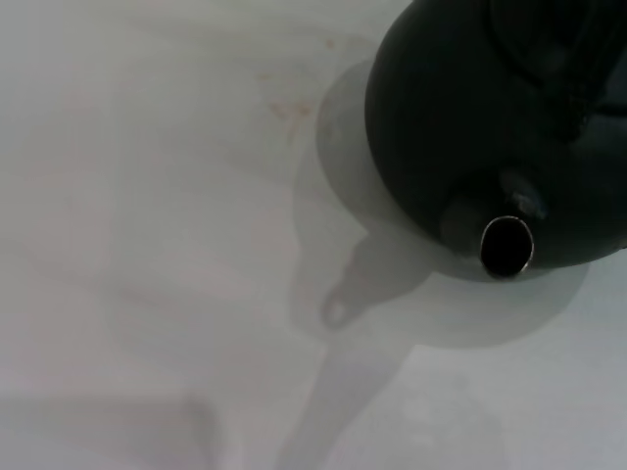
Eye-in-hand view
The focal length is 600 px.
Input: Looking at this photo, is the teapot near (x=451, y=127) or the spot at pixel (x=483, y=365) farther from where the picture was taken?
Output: the spot at pixel (x=483, y=365)
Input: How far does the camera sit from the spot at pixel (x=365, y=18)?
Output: 30.7 centimetres
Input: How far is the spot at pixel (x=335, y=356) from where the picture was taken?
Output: 21.6 centimetres
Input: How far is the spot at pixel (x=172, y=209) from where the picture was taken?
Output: 23.6 centimetres
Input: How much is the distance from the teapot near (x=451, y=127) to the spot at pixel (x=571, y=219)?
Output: 4.7 centimetres
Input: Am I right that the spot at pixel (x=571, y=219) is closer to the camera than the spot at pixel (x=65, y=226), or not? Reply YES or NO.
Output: YES
